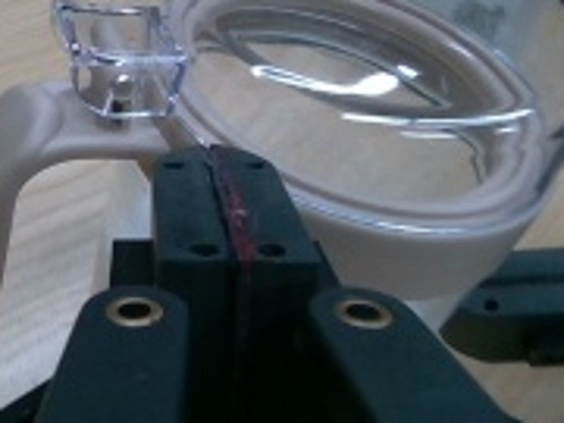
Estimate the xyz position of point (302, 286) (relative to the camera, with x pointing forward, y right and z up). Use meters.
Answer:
(0.080, 0.002, -0.008)

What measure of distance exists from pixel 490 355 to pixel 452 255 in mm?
65

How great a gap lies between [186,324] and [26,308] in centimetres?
12.6

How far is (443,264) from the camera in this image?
0.385 feet

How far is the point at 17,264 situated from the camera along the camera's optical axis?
7.35 inches

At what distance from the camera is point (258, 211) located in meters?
0.088

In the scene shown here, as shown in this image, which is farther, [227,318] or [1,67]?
[1,67]

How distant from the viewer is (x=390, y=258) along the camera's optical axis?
0.108 meters

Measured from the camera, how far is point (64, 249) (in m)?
0.196

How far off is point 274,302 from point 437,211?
4.6 centimetres

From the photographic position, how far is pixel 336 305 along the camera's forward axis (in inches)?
3.00

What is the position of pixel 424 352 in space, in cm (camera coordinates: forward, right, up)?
(7.0, 1.3, -1.3)

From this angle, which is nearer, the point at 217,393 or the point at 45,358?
the point at 217,393

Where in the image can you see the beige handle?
(14, 180)

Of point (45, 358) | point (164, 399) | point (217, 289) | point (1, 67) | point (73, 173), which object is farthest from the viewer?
point (1, 67)

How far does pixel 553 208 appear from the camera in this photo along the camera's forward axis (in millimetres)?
285

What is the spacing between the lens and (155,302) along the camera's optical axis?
0.071m

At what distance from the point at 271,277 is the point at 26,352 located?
0.380ft
